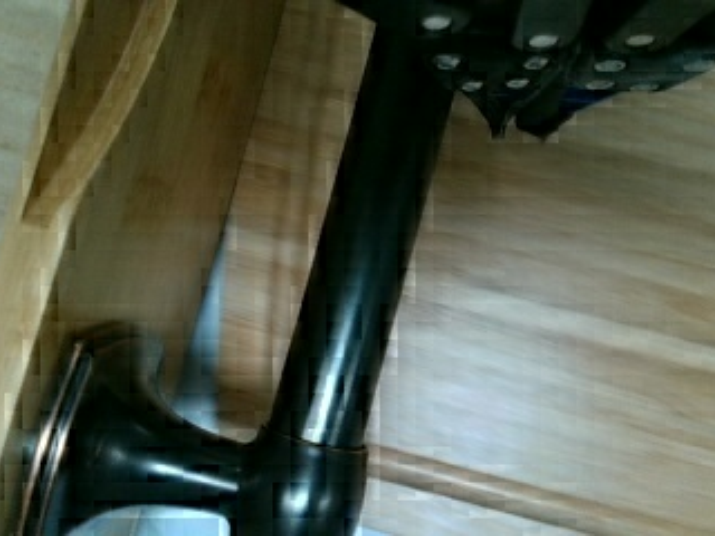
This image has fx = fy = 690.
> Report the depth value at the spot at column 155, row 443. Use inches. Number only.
5.1
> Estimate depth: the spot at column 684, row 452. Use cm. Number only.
20.1
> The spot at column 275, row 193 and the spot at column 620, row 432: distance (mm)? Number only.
127
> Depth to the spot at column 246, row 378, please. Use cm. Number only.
21.7
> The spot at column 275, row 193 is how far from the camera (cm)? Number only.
21.9
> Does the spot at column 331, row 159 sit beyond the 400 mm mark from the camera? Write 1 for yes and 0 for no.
0
